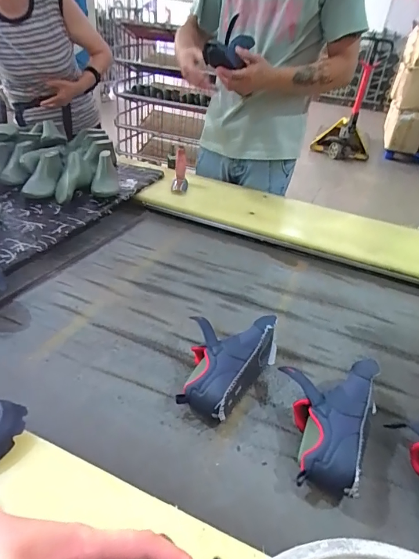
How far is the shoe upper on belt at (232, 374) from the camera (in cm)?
66.8
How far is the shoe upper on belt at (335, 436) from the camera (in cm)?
60.0
